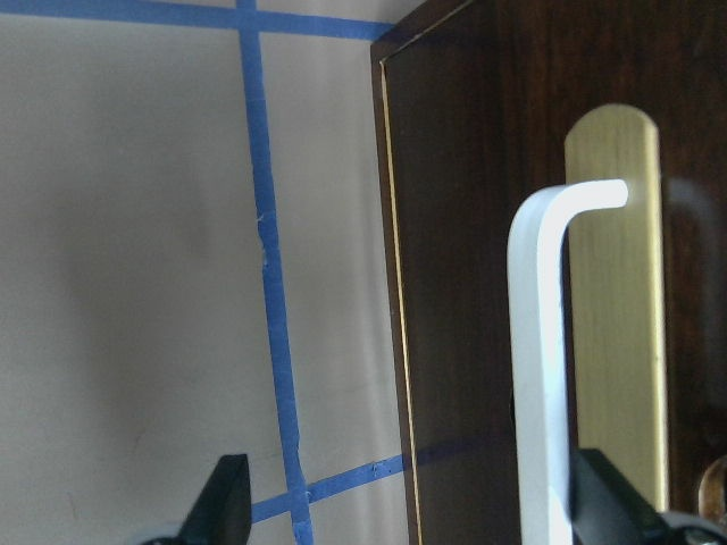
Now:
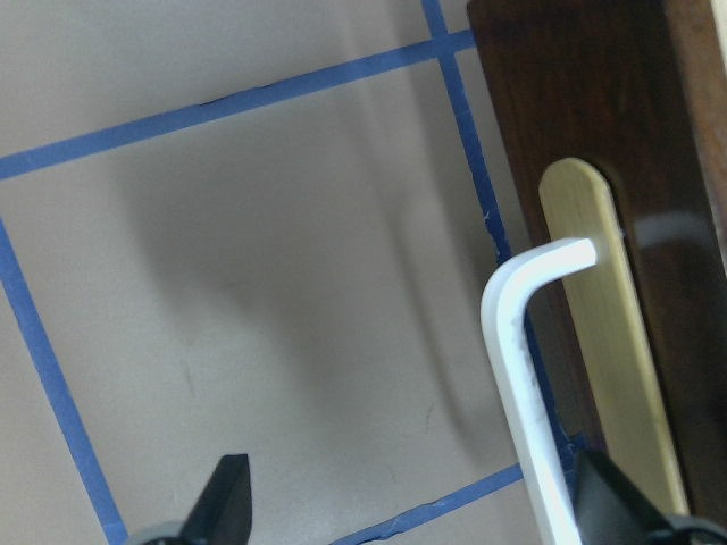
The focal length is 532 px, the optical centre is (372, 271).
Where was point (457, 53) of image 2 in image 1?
[262, 33]
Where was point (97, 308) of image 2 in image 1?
out of view
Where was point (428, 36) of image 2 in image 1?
[232, 5]
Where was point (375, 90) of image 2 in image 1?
[155, 40]
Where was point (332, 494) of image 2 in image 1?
out of view
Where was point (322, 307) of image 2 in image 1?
[21, 277]
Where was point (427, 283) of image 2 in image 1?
[173, 278]
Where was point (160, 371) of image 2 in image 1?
out of view
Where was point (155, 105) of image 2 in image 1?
out of view
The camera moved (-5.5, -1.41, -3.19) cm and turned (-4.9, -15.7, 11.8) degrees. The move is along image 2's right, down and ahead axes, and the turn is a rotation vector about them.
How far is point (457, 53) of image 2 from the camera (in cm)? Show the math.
Match in image 1: (262, 33)
Lens distortion: small
With the camera's turn undone = (262, 33) rotated by (4.9, 15.7, -11.8) degrees = (356, -2)
Shift in x = 356 - 457 = -101 px
Pixels from centre = 356 - 372 = -16 px
Depth = (focal length * move right - pixels from centre * move ahead) / shift = (532 * (-5.5) - (-16) * (-3.19)) / (-101) = (-2926 - 51.04) / (-101) = -2977.04 / (-101) = 29.5 cm
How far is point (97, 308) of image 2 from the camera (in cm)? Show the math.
Match in image 1: out of view, so can't triangulate
Estimated depth ≈ 27.1 cm
